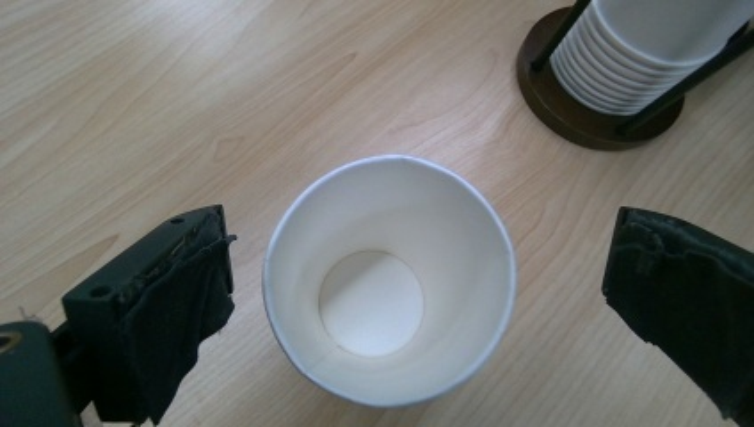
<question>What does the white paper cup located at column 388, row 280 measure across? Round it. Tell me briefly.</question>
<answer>Something like 0.07 meters.</answer>
